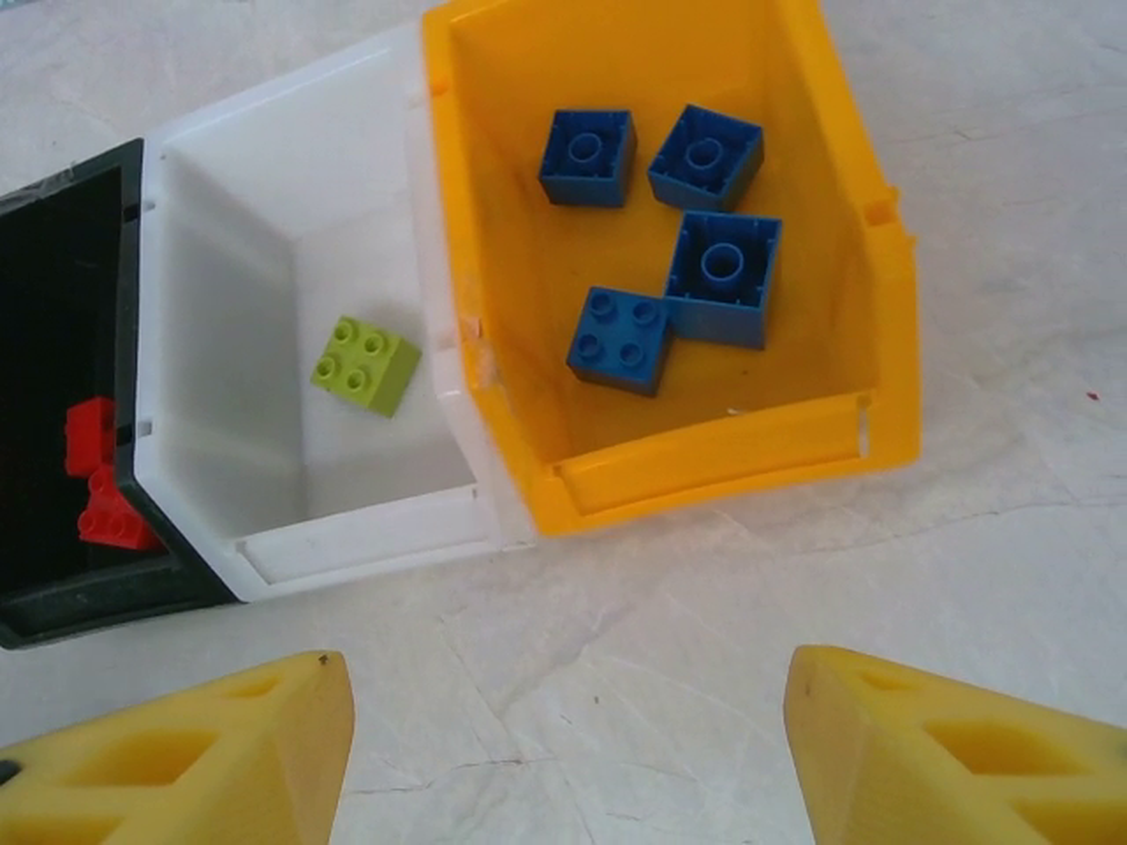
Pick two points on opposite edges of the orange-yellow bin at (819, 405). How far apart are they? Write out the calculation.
Actual span ≈ 12.3 cm
Edge pixels: (453, 273), (899, 220)
Span in pixels = √((899 − 453)² + (273 − 220)²) = 449 px
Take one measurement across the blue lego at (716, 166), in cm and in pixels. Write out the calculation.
Actual span ≈ 3.6 cm
Edge pixels: (661, 148), (753, 178)
Span in pixels = √((753 − 661)² + (178 − 148)²) = 97 px
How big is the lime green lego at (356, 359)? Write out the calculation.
Actual span ≈ 3.7 cm
Edge pixels: (326, 346), (408, 384)
Span in pixels = √((408 − 326)² + (384 − 346)²) = 90 px
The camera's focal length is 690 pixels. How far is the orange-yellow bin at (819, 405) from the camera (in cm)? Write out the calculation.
Distance from the camera = focal length × actual span / span in pixels = 690 × 12.3 / 449 = 18.9 cm
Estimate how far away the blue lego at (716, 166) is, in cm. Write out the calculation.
Distance from the camera = focal length × actual span / span in pixels = 690 × 3.6 / 97 = 25.6 cm
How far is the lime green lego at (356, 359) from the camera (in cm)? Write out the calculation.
Distance from the camera = focal length × actual span / span in pixels = 690 × 3.7 / 90 = 28.4 cm
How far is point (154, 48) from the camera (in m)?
0.41
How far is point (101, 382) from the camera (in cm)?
34.8
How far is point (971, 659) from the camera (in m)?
0.21
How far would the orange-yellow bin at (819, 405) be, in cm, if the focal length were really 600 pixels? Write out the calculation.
Distance from the camera = focal length × actual span / span in pixels = 600 × 12.3 / 449 = 16.4 cm
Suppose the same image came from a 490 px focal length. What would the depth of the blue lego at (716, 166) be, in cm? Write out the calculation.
Distance from the camera = focal length × actual span / span in pixels = 490 × 3.6 / 97 = 18.2 cm
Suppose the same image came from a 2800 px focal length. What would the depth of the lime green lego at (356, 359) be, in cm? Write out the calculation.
Distance from the camera = focal length × actual span / span in pixels = 2800 × 3.7 / 90 = 115.1 cm
